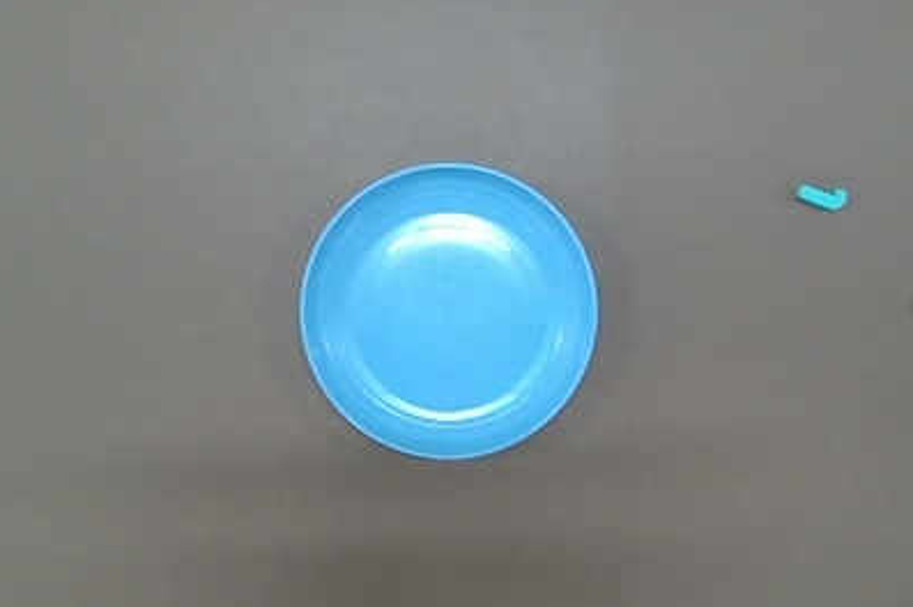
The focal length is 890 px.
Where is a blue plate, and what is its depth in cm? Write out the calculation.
Location: (449, 313)
Opposite edges: (300, 311), (599, 311)
Size in the image = 599 − 300 = 299 px
True size ≈ 19.9 cm
Depth = focal length × true size ÷ size in the image = 890 × 19.9 ÷ 299 = 59.2 cm
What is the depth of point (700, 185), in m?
0.612
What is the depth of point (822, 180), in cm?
61.4
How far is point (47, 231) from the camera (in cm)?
60.3
